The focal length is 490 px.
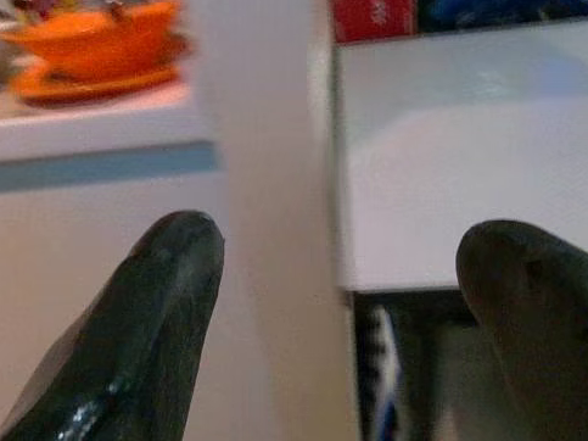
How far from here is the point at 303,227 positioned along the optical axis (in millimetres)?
415

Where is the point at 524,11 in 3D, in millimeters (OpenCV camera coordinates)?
(449, -408, 930)

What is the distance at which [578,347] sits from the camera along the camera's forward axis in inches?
2.60

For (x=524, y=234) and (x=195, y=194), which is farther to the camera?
(x=195, y=194)

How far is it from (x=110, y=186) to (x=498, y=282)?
40.0 centimetres

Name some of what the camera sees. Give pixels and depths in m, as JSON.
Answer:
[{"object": "white pillar", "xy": [264, 160], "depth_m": 0.386}]

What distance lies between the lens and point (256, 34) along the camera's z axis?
32.9 cm

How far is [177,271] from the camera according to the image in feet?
0.25

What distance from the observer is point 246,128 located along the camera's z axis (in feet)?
1.22

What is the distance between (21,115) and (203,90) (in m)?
0.18

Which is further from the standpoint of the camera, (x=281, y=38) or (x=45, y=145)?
(x=45, y=145)

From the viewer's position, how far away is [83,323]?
0.214ft

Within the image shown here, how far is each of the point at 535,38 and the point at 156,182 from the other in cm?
73.0

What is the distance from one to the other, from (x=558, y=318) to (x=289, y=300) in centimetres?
40.0

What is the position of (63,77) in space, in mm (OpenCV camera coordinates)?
(-225, -140, 480)

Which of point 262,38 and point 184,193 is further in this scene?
point 184,193

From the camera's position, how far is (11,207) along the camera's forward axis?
46.5cm

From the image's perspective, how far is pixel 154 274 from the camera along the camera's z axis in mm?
74
